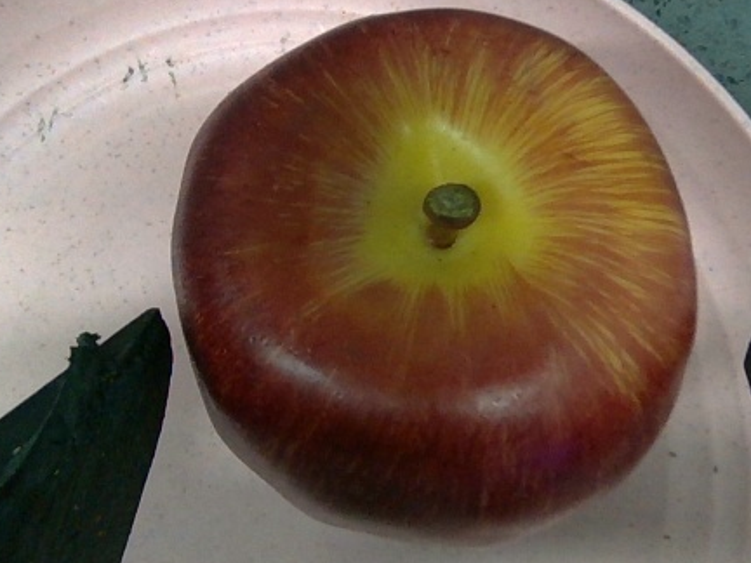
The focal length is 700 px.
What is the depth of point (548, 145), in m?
0.087
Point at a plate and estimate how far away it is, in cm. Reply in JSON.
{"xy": [14, 131], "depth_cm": 15.4}
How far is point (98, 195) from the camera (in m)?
0.155
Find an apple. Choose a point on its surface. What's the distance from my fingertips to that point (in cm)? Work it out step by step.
Where the fingertips would meet: pixel (460, 338), depth ≈ 10.2 cm
Apple: pixel (431, 249), depth ≈ 8.4 cm
Ahead = object depth - fingertip depth = 8.4 - 10.2 = -1.8 cm
Right of the fingertips ≈ -0.5 cm
Down from the fingertips ≈ -1.4 cm
Total distance = sqrt(ahead^2 + right^2 + down^2) = sqrt((-1.8)^2 + (-0.5)^2 + (-1.4)^2) = 2.3 cm
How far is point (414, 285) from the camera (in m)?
0.083
